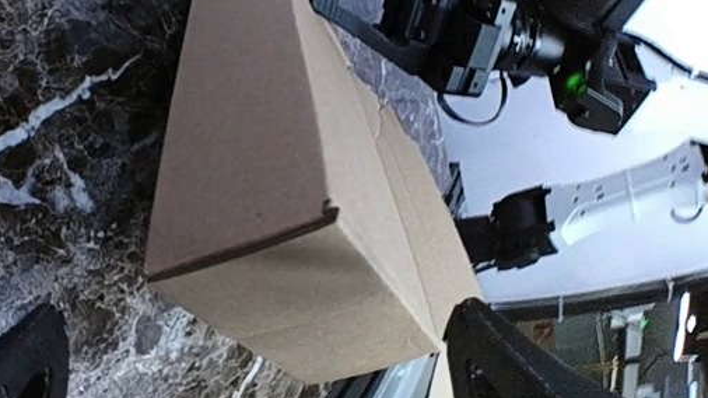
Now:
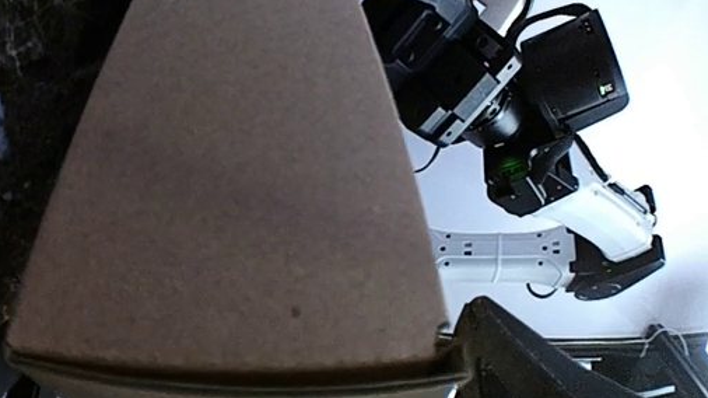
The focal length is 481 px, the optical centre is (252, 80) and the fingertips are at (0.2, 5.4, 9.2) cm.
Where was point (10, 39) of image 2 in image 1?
[76, 139]
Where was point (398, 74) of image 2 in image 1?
[417, 52]
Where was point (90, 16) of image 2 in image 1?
[132, 108]
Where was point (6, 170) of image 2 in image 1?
[95, 218]
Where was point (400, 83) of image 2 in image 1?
[422, 58]
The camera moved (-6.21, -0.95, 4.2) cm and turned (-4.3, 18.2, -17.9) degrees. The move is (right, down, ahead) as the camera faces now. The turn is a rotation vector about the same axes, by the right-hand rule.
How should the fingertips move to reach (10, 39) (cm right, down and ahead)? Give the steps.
Same point in image 1: (76, 139)
Lens distortion: significant, but it mostly cancels in the depth
Without the rotation = (76, 139) rotated by (4.3, -18.2, 17.9) degrees = (-131, 16)
Parallax in x = -131 - 10 = -141 px
Pixels from centre = -131 - 252 = -383 px
Depth = (focal length * move right - pixels from centre * move ahead) / parallax = (481 * (-6.21) - (-383) * 4.2) / (-141) = (-2987.01 - (-1608.6)) / (-141) = -1378.41 / (-141) = 9.8 cm
Right of the camera ~ -5.4 cm
Down from the camera ~ -0.9 cm
From the fingertips = (right, down, depth) - fingertips = (-5.4, -0.9, 9.8) - (0.2, 5.4, 9.2) = (-5.6, -6.3, 0.6) cm
Would closing now pinch that exact spot? no
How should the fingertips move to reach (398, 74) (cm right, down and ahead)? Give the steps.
Same point in image 1: (417, 52)
Lens distortion: small
Without the rotation = (417, 52) rotated by (4.3, -18.2, 17.9) degrees = (267, 45)
Parallax in x = 267 - 398 = -131 px
Pixels from centre = 267 - 252 = 15 px
Depth = (focal length * move right - pixels from centre * move ahead) / parallax = (481 * (-6.21) - 15 * 4.2) / (-131) = (-2987.01 - 63) / (-131) = -3050.01 / (-131) = 23.3 cm
Right of the camera ~ 7.3 cm
Down from the camera ~ -0.3 cm
From the fingertips = (right, down, depth) - fingertips = (7.3, -0.3, 23.3) - (0.2, 5.4, 9.2) = (7.1, -5.7, 14.1) cm
Would closing now pinch that exact spot? no
